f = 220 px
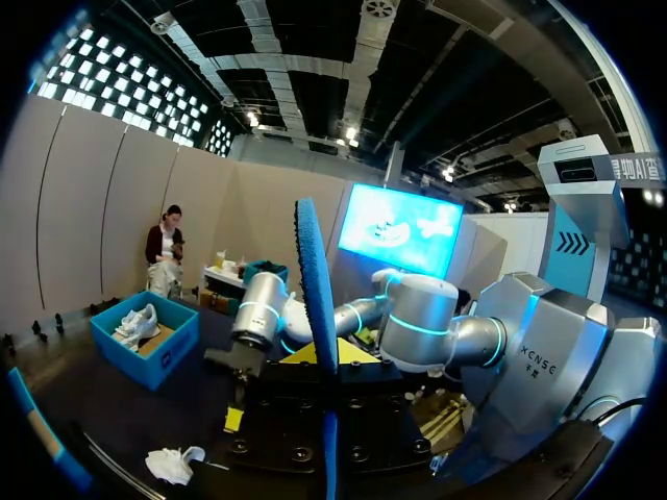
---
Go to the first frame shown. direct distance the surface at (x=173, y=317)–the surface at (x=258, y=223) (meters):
1.88
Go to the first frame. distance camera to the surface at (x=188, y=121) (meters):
4.14
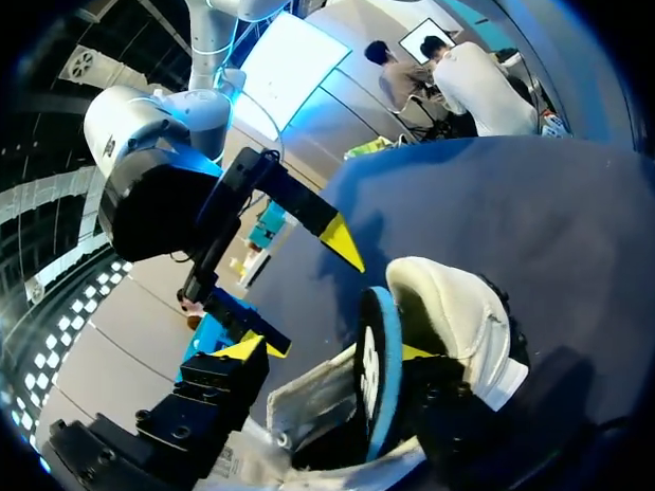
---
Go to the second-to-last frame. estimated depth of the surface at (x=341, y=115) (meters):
4.81
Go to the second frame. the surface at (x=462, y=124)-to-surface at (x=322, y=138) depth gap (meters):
0.76
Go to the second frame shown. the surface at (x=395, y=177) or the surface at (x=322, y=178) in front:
surface at (x=395, y=177)
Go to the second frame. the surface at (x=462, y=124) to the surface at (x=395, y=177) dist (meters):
1.23
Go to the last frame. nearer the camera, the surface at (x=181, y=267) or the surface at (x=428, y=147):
surface at (x=428, y=147)
